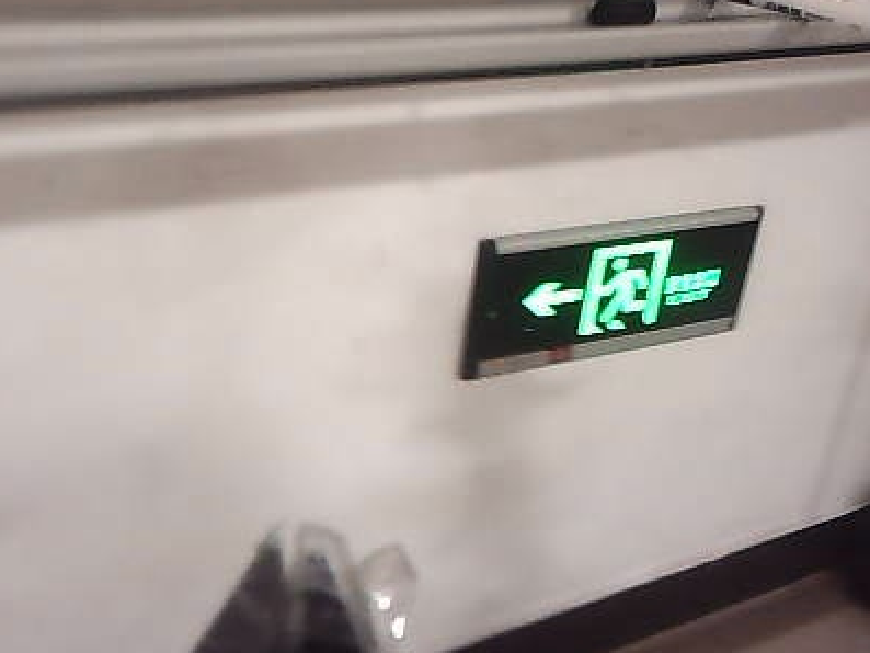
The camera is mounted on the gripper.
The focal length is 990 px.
Is the tray seen at 101,51 positioned to the left or right of the gripper in this frame? left
if the hand moves 20 centimetres straight ahead, does it still fall short of the tray seen at 101,51 yes
